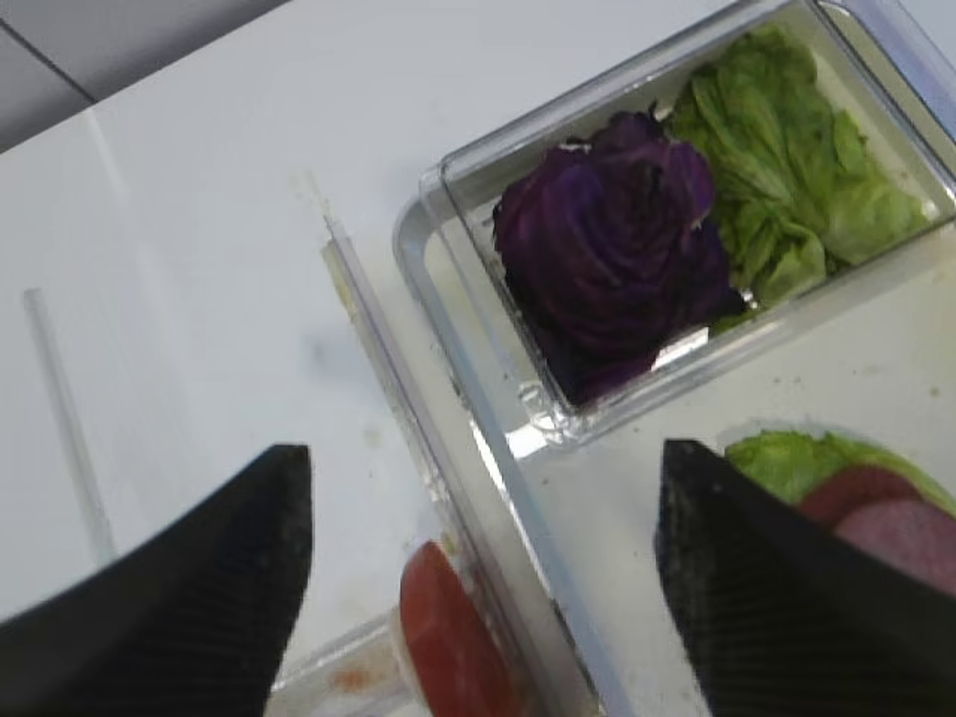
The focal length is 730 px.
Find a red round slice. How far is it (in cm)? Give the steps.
Location: (466, 680)
Endpoints: (411, 655), (484, 624)
Size in pixels = √((484 − 411)² + (655 − 624)²) = 79 px
Actual size ≈ 3.1 cm
Distance = focal length × actual size / size in pixels = 730 × 3.1 / 79 = 28.6 cm
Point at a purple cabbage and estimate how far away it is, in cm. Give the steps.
Location: (608, 245)
Endpoints: (517, 303), (713, 200)
Size in pixels = √((713 − 517)² + (303 − 200)²) = 221 px
Actual size ≈ 9.9 cm
Distance = focal length × actual size / size in pixels = 730 × 9.9 / 221 = 32.7 cm
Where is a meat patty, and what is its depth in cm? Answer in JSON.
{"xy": [907, 534], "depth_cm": 28.0}
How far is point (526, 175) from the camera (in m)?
0.34
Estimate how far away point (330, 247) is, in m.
0.39
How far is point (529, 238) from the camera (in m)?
0.34
